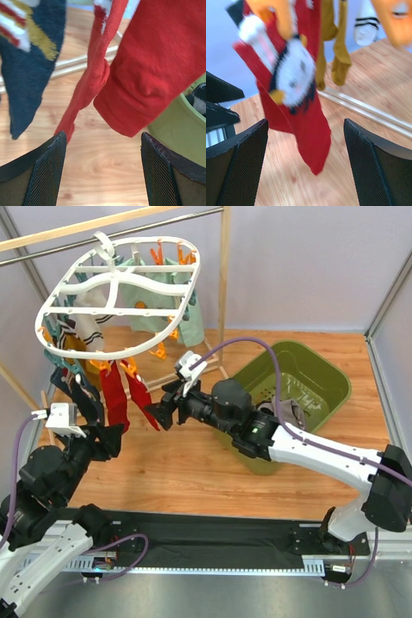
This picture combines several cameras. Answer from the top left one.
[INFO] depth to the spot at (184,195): 6.8 centimetres
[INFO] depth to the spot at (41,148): 11.1 centimetres
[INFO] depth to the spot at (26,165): 8.5 centimetres
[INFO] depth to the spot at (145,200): 41.7 centimetres
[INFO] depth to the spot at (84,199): 38.3 centimetres
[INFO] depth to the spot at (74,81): 52.7 centimetres
